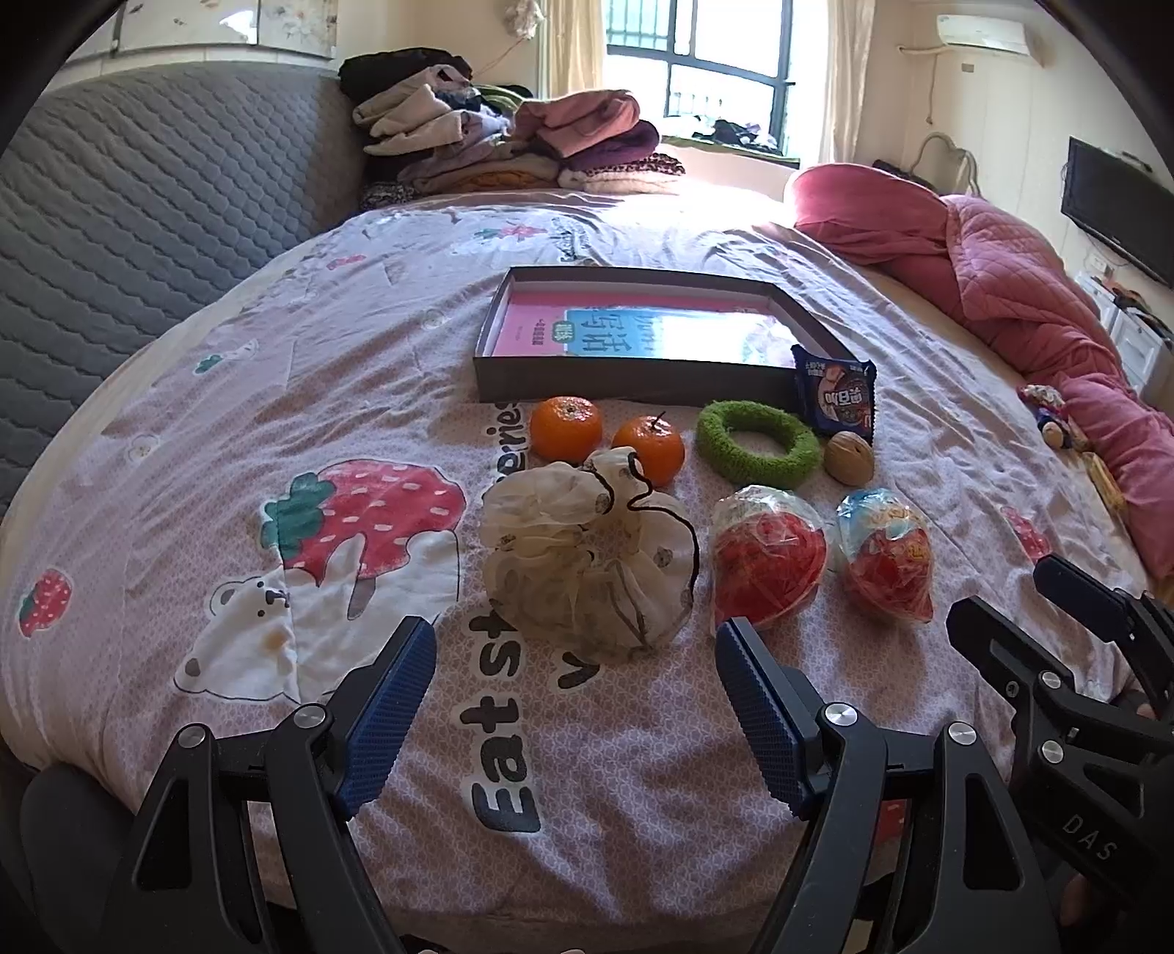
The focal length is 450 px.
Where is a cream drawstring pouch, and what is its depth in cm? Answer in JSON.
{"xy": [588, 566], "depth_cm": 17.1}
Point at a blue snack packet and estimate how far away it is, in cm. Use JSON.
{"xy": [837, 395], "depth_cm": 26.6}
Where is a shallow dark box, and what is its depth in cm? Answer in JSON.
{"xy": [624, 384], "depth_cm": 29.3}
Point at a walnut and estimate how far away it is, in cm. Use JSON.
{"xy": [850, 457], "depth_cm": 23.5}
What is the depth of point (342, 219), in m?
0.95
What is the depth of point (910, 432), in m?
0.29
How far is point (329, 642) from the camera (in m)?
0.17
